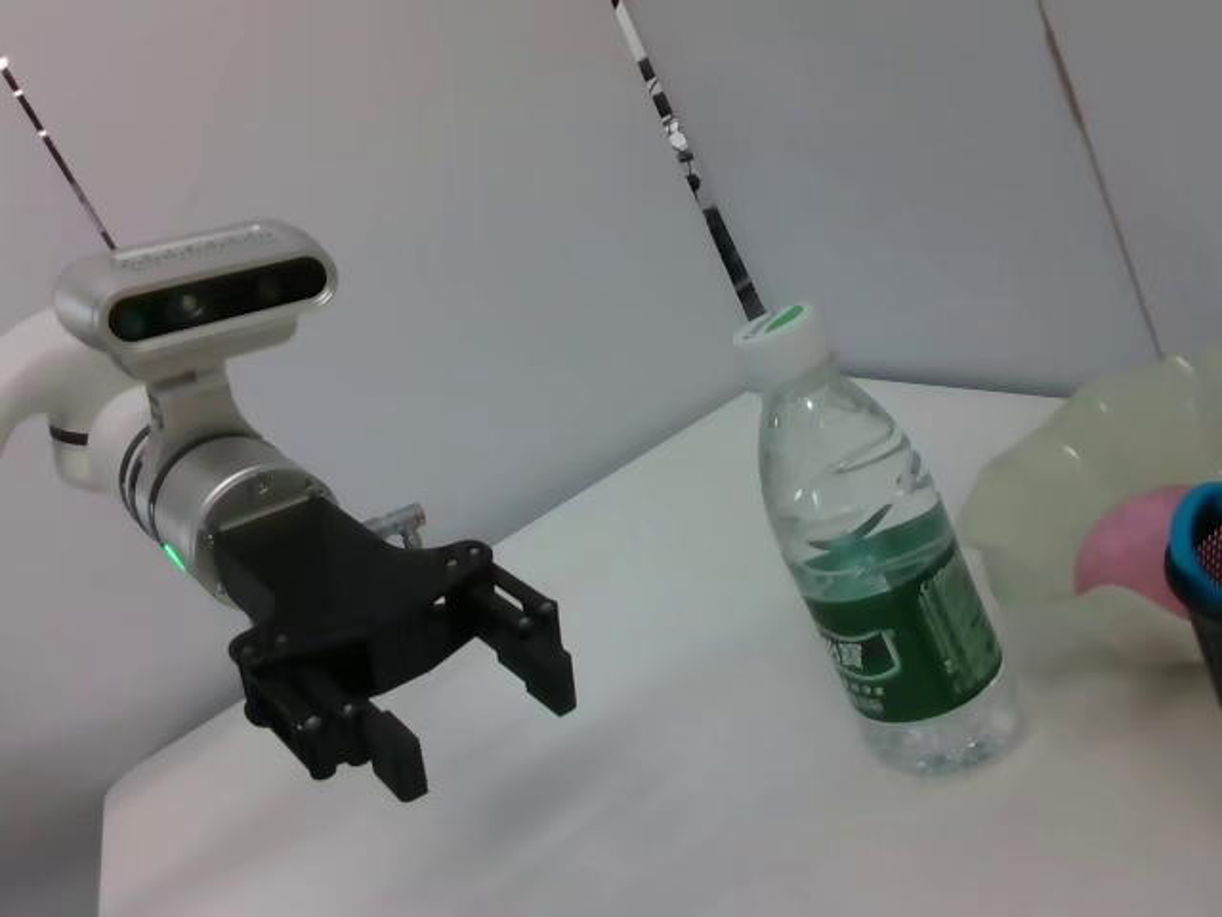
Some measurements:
How long is the bottle at (884, 572) in reality? A rough figure will do. Say it as you would aloud.

one hundred eighty-two millimetres

How broad is the bottle at (884, 572)? A rough figure will do. Say it as you would aloud.

fifty-nine millimetres

What's the distance to the bottle at (884, 572) from the camera position? A rough figure will do. Say it as you would aloud.

four hundred millimetres

